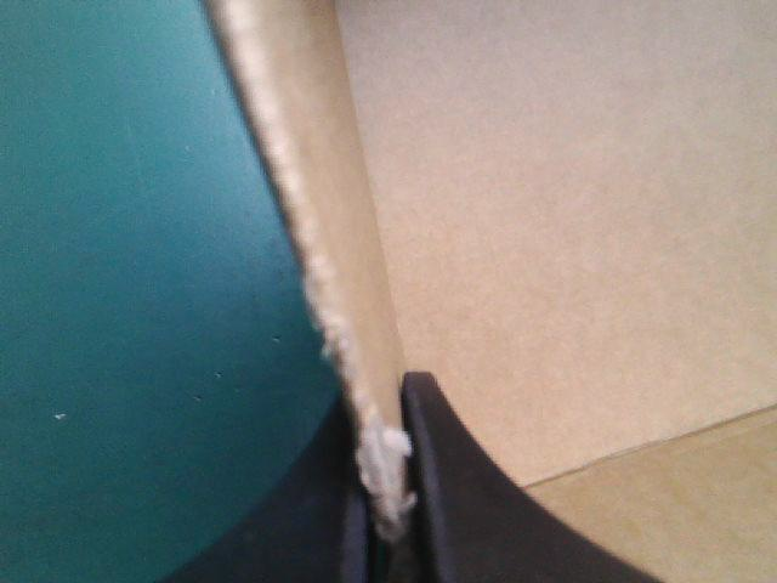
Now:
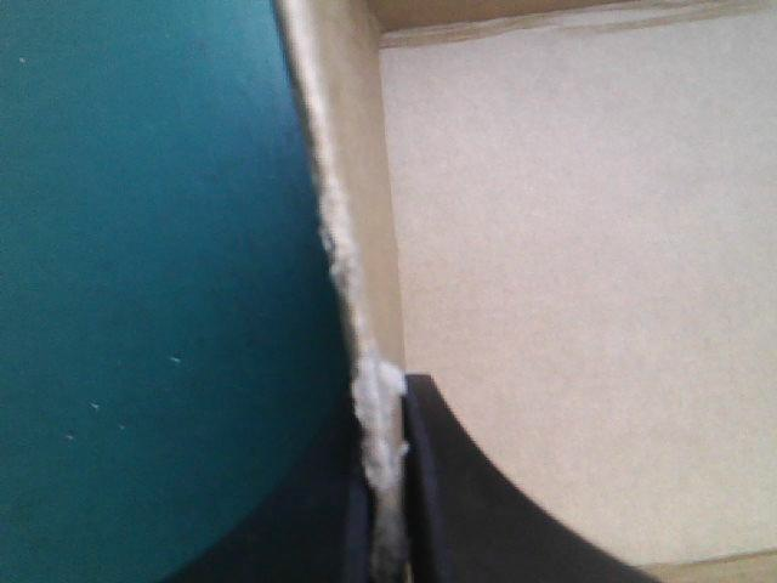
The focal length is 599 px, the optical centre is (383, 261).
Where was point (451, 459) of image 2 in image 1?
on the gripper
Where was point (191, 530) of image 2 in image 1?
[284, 462]
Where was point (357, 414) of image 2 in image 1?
on the gripper
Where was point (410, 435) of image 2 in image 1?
on the gripper
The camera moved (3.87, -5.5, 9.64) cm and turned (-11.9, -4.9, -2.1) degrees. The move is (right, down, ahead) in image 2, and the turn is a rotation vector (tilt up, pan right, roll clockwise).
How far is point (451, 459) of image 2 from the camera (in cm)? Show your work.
Same point in image 1: it moves with the camera, so can't triangulate
Depth by eye: about 8.4 cm
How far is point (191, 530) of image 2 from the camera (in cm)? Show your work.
Same point in image 1: (284, 462)
Lens distortion: small
Corrected for the turn = (284, 462) rotated by (11.9, 4.9, 2.1) degrees = (335, 327)
Disparity in y = 327 - 530 = -203 px
Pixels from centre = 327 - 261 = 66 px
Depth = (focal length * move down - pixels from centre * move ahead) / disparity = (599 * (-5.5) - 66 * 9.64) / (-203) = (-3294.5 - 636.24) / (-203) = -3930.74 / (-203) = 19.4 cm
